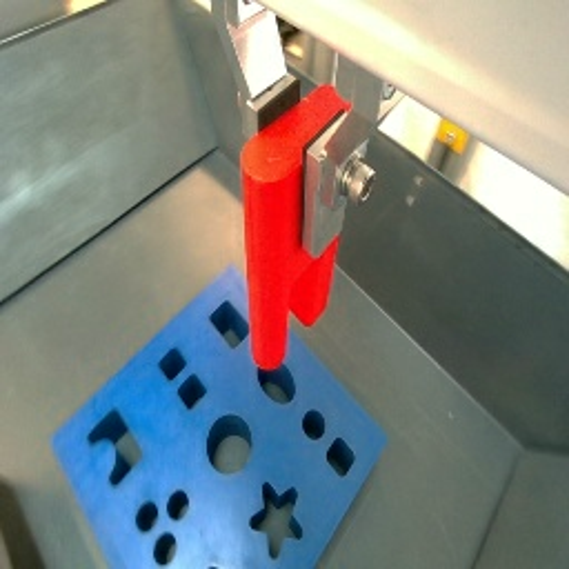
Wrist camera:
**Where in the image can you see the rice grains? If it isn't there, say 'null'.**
null

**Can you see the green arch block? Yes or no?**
no

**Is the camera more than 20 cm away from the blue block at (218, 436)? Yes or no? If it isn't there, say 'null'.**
yes

